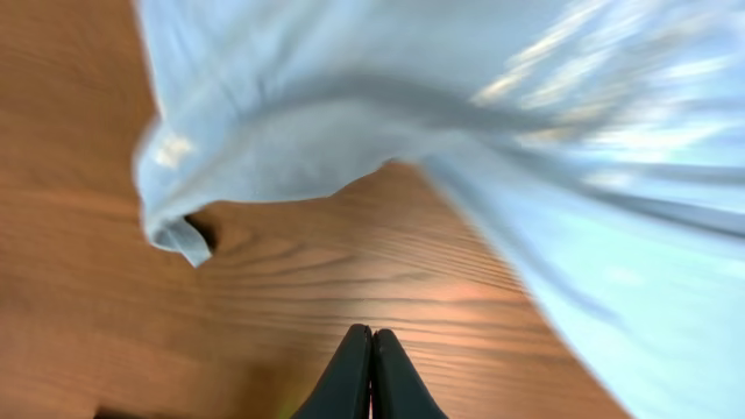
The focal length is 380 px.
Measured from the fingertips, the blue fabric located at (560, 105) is 6.3 inches away.
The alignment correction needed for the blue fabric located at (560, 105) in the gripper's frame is 3.8 inches to the right and 1.4 inches up.
